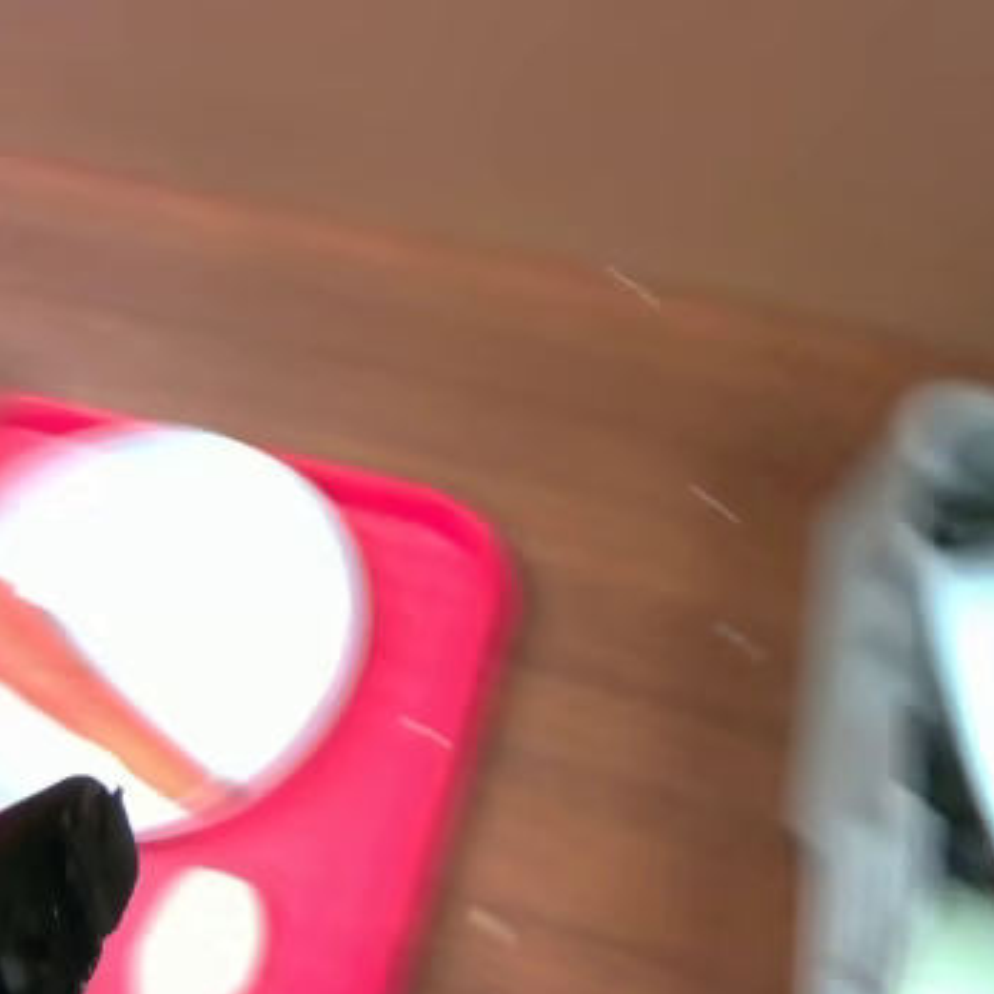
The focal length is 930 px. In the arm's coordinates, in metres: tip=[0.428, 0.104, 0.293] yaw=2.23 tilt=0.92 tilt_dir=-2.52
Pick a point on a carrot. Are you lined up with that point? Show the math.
Carrot: at (7, 641)
Going straight down, the gripper lands at: (518, 943)
Error right in the image ≈ -0.210 m
Error up in the image ≈ 0.106 m
Image right, in the arm's axes = (cos(yaw), sin(yaw)) = (cos(2.23), sin(2.23)) = (-0.612, 0.790)
Image up, in the arm's axes = (-sin(yaw), cos(yaw)) = (-0.790, -0.612)
Move = error right * image right + error up * image up = -0.210 * (-0.612, 0.790) + 0.106 * (-0.790, -0.612) = (0.045, -0.231) m
Target = tip + move = (0.428, 0.104) + (0.045, -0.231) = (0.473, -0.127) m
Length of the move = sqrt(0.045^2 + (-0.231)^2) = 0.235 m
Lined up (within 0.02 m)? 0.235 >= 0.02, so no
